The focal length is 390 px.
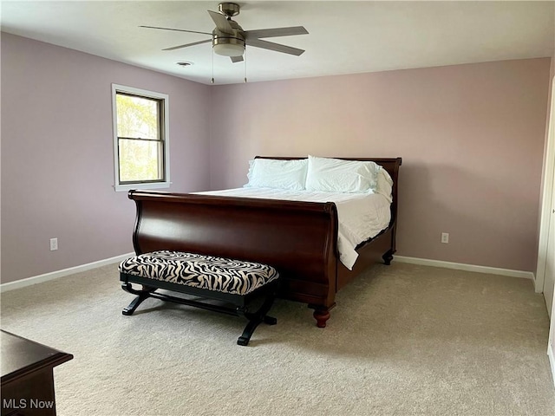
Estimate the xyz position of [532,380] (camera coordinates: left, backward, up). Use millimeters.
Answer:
(-1379, -2119, -933)

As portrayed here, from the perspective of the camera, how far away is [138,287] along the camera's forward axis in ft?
11.9

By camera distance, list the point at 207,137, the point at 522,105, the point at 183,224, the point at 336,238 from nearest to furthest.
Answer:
the point at 336,238 → the point at 183,224 → the point at 522,105 → the point at 207,137

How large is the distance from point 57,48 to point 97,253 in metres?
2.09

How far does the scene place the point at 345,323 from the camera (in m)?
2.85

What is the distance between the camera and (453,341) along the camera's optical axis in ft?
8.50

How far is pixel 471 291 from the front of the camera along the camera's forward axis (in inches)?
141

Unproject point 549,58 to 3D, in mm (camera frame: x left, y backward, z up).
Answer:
(-2619, -3768, 1441)

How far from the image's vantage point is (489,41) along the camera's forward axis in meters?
3.33

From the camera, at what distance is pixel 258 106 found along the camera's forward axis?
17.7 feet

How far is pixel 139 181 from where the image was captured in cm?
479

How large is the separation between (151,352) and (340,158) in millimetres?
3245

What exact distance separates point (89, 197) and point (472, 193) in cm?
409

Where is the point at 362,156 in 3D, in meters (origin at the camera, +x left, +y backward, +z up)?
(-1.04, -4.74, 0.63)

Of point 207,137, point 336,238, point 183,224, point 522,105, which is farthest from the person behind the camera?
point 207,137

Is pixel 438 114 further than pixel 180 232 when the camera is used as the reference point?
Yes

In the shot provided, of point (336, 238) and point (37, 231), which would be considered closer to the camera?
point (336, 238)

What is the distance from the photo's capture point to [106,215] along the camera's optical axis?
14.3 ft

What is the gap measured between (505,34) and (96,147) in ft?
13.0

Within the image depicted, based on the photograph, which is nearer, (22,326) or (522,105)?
(22,326)

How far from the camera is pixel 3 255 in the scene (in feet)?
11.2

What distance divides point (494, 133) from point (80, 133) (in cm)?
427

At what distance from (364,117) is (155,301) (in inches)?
123
